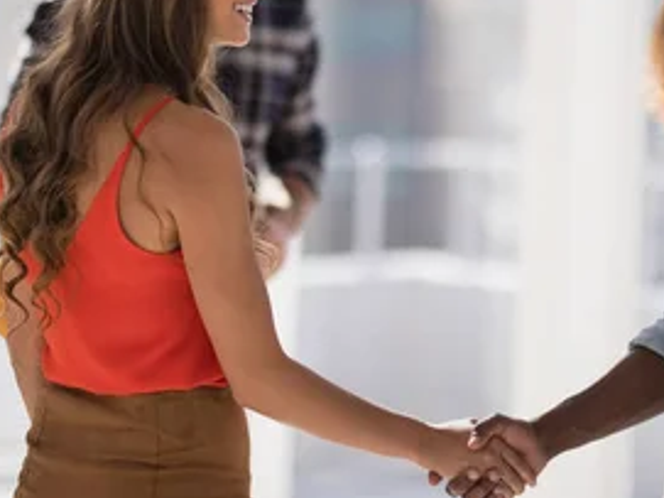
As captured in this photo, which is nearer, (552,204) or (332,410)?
(332,410)

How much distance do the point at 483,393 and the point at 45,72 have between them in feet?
19.6

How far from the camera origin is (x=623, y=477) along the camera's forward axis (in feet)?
17.1

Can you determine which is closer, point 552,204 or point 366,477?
point 552,204

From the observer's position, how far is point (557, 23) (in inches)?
197

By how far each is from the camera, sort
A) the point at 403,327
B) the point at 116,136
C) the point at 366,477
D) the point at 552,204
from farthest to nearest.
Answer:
the point at 403,327 > the point at 366,477 > the point at 552,204 > the point at 116,136

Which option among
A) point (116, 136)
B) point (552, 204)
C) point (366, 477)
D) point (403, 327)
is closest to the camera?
point (116, 136)

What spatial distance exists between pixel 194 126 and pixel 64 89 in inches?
6.6

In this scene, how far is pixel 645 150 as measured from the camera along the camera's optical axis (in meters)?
5.15

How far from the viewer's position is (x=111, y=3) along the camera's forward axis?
233cm

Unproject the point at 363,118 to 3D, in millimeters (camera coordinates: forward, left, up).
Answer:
(11178, -180, 737)

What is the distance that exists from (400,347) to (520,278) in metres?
3.12

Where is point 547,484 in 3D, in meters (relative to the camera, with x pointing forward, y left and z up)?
(5.12, -0.56, -0.61)

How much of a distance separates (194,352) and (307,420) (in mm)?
203

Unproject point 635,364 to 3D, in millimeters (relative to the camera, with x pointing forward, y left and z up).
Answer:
(2536, -392, -149)

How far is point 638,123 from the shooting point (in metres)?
5.12

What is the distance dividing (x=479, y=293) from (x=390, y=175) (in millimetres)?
951

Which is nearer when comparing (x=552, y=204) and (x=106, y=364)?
(x=106, y=364)

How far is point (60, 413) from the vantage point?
236 cm

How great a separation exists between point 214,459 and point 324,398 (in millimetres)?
183

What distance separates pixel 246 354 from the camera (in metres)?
2.33

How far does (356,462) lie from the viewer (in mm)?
6789

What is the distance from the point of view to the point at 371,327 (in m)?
8.16
